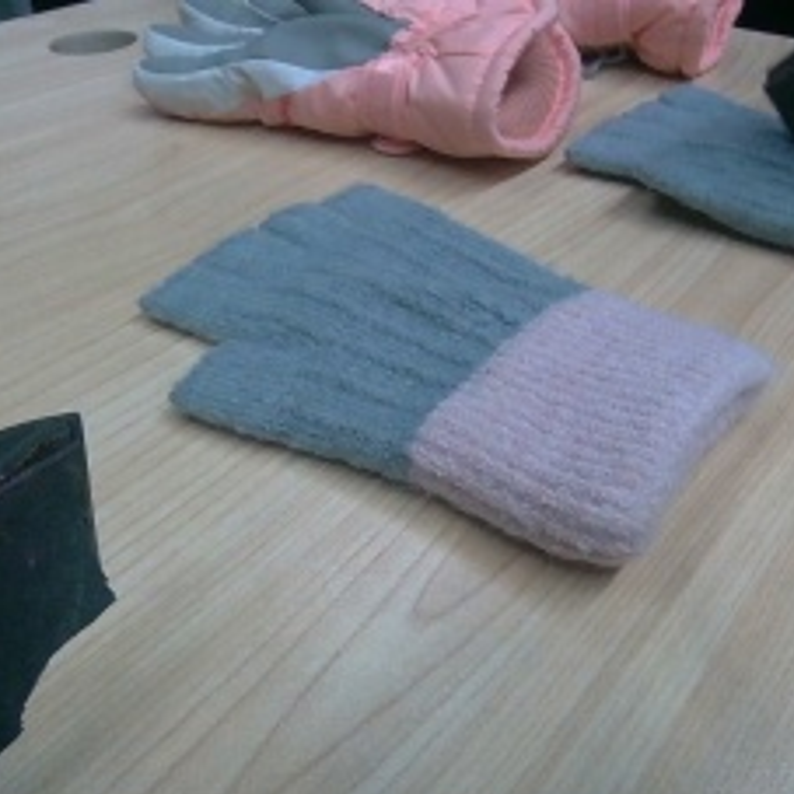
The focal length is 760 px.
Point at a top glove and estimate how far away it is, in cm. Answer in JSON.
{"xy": [442, 78], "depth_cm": 27.4}
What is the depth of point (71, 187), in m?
0.293
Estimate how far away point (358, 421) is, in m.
0.175
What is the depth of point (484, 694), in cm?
13.4
